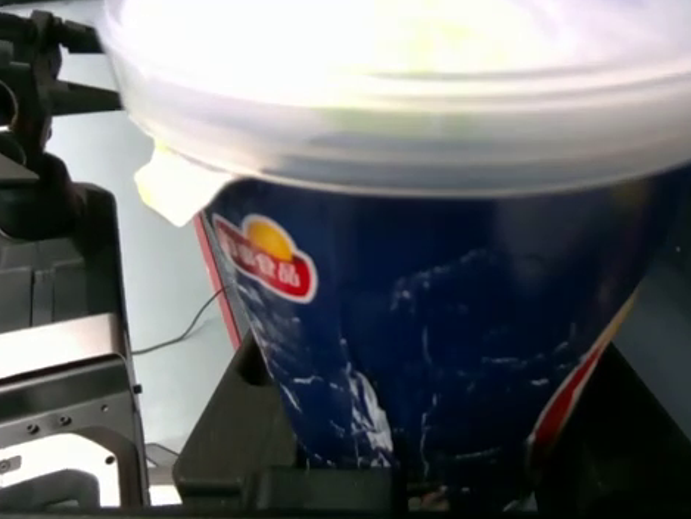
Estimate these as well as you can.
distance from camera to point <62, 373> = 451 mm
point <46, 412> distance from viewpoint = 452 mm
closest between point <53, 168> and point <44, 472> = point <44, 472>
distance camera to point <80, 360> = 459 mm
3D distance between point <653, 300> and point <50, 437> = 511 mm
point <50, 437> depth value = 437 mm
